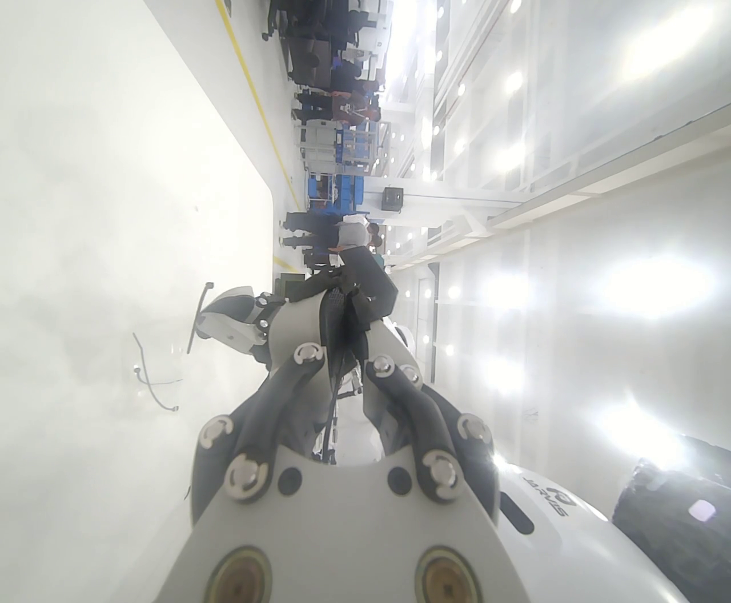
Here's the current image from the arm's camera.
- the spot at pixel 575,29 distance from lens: 3.52 metres.
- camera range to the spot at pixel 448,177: 5.24 metres.
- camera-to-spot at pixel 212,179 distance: 0.43 metres.
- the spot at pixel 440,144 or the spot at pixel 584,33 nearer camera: The spot at pixel 584,33.
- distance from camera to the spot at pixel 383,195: 4.75 metres.
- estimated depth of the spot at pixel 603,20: 3.26 metres.
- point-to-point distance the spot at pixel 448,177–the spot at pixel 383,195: 1.59 metres.
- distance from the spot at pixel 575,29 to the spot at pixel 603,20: 0.33 metres.
